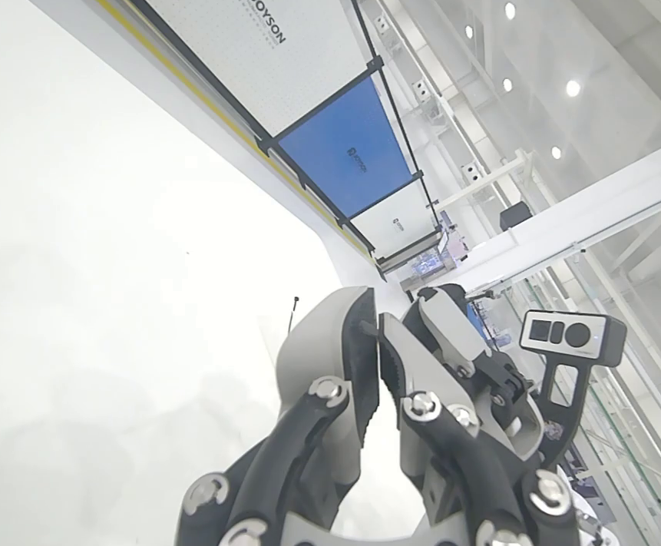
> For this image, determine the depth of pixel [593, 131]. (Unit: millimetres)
It's 3416 millimetres away.
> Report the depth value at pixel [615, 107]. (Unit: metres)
Looks like 3.062 metres.
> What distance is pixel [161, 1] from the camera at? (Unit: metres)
Roughly 1.732 metres from the viewpoint.
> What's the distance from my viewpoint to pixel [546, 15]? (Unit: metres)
Roughly 3.513 metres from the viewpoint.
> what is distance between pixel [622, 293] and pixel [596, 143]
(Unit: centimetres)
Around 189.5 centimetres, point to point.
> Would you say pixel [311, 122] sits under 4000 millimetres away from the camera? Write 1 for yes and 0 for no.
1
